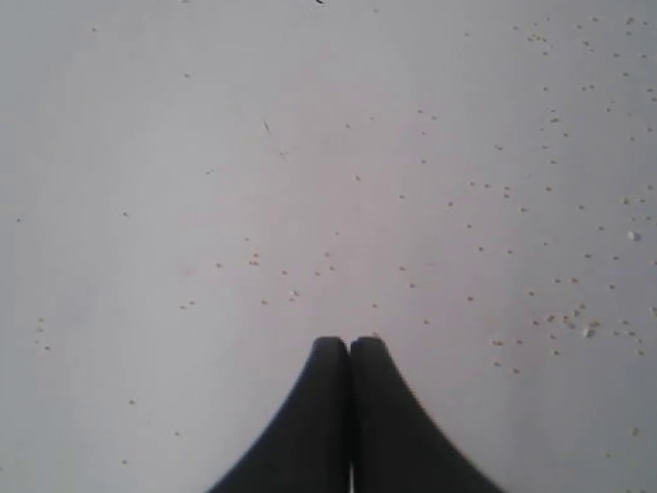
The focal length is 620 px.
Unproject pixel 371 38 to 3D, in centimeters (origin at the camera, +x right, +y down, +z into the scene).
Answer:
(2.1, -10.2, 30.3)

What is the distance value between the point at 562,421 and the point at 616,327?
0.161ft

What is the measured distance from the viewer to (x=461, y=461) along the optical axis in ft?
0.26

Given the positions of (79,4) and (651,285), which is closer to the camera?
(651,285)

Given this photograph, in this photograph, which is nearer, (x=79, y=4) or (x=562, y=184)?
(x=562, y=184)

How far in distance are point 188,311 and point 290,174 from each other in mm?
82

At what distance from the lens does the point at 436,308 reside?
293 millimetres

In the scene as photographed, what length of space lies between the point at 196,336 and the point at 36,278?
0.08m

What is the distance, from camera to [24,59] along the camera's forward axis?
0.32 m

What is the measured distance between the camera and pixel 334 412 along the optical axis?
3.51 inches

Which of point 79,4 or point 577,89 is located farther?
point 79,4

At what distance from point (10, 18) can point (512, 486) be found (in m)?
0.33

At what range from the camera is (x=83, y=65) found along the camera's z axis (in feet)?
1.03

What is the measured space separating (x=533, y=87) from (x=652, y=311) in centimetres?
11.7

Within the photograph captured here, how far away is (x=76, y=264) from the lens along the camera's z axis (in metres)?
0.31

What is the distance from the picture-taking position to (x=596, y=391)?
28.5 cm

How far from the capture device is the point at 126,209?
308mm

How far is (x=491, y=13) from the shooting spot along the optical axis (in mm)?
299

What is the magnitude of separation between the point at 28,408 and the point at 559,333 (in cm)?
25.2

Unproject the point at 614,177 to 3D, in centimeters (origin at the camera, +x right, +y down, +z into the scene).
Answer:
(13.3, -3.2, 29.0)

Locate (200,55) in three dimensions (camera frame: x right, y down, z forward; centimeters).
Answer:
(-6.4, -9.5, 31.0)
